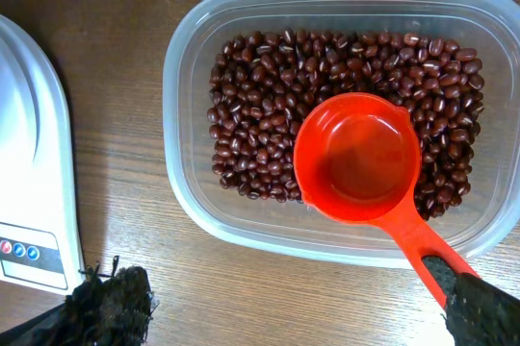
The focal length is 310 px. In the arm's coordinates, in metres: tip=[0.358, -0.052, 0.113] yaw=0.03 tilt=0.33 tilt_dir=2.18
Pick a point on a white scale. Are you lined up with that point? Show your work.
White scale: at (39, 251)
Going straight down, the gripper lands at: (337, 196)
Offset right in the image: about -0.239 m
Offset up in the image: about -0.054 m
Image right, in the arm's axes = (cos(yaw), sin(yaw)) = (cos(0.03), sin(0.03)) = (1.000, 0.030)
Image up, in the arm's axes = (-sin(yaw), cos(yaw)) = (-0.030, 1.000)
Move = offset right * image right + offset up * image up = -0.239 * (1.000, 0.030) + (-0.054) * (-0.030, 1.000) = (-0.237, -0.061) m
Target = tip + move = (0.358, -0.052) + (-0.237, -0.061) = (0.121, -0.113) m
Length of the move = sqrt((-0.237)^2 + (-0.061)^2) = 0.245 m
Lined up (within 0.02 m)? 0.245 >= 0.02, so no
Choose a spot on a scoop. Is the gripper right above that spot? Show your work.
Scoop: at (356, 154)
Going straight down, the gripper lands at: (337, 196)
Offset right in the image: about 0.014 m
Offset up in the image: about 0.034 m
Image right, in the arm's axes = (cos(yaw), sin(yaw)) = (cos(0.03), sin(0.03)) = (1.000, 0.030)
Image up, in the arm's axes = (-sin(yaw), cos(yaw)) = (-0.030, 1.000)
Move = offset right * image right + offset up * image up = 0.014 * (1.000, 0.030) + 0.034 * (-0.030, 1.000) = (0.013, 0.034) m
Target = tip + move = (0.358, -0.052) + (0.013, 0.034) = (0.371, -0.018) m
Length of the move = sqrt(0.013^2 + 0.034^2) = 0.036 m
Lined up (within 0.02 m)? 0.036 >= 0.02, so no
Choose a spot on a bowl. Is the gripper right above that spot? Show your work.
Bowl: at (510, 65)
Going straight down, the gripper lands at: (337, 196)
Offset right in the image: about 0.074 m
Offset up in the image: about 0.072 m
Image right, in the arm's axes = (cos(yaw), sin(yaw)) = (cos(0.03), sin(0.03)) = (1.000, 0.030)
Image up, in the arm's axes = (-sin(yaw), cos(yaw)) = (-0.030, 1.000)
Move = offset right * image right + offset up * image up = 0.074 * (1.000, 0.030) + 0.072 * (-0.030, 1.000) = (0.072, 0.074) m
Target = tip + move = (0.358, -0.052) + (0.072, 0.074) = (0.430, 0.022) m
Length of the move = sqrt(0.072^2 + 0.074^2) = 0.103 m
Lined up (within 0.02 m)? 0.103 >= 0.02, so no
